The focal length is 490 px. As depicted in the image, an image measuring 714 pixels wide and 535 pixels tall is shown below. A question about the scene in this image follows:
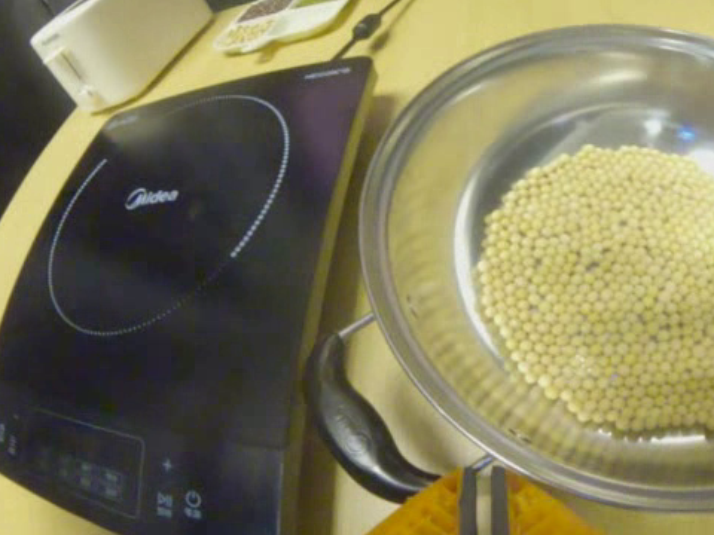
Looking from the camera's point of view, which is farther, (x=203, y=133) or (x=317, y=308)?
(x=203, y=133)

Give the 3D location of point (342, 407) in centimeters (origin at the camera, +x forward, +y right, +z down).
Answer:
(17.2, -0.7, 5.9)

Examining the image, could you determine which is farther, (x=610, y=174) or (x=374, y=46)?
(x=374, y=46)

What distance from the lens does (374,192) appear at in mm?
206

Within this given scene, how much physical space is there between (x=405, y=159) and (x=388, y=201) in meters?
0.030

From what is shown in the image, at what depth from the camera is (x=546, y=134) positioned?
25.8 cm

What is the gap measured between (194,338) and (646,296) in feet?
0.750

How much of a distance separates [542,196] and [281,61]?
33.5cm

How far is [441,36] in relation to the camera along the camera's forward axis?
0.406 meters

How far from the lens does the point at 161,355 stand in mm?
230

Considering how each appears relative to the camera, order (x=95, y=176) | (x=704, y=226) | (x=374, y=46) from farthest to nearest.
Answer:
(x=374, y=46)
(x=95, y=176)
(x=704, y=226)

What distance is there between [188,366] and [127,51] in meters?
0.461

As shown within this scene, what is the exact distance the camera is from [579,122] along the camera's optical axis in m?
0.253

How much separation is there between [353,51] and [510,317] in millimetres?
349

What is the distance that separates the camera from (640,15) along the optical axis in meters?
0.353

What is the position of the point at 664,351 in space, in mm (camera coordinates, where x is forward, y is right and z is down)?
(188, 143, 46)

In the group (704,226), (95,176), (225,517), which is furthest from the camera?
(95,176)

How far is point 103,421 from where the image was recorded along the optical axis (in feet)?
0.729

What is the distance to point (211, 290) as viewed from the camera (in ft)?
0.788

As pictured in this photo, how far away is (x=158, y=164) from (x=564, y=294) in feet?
0.932

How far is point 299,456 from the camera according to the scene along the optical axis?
7.61 inches

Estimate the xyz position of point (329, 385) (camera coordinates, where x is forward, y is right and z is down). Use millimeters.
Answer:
(179, -12, 51)
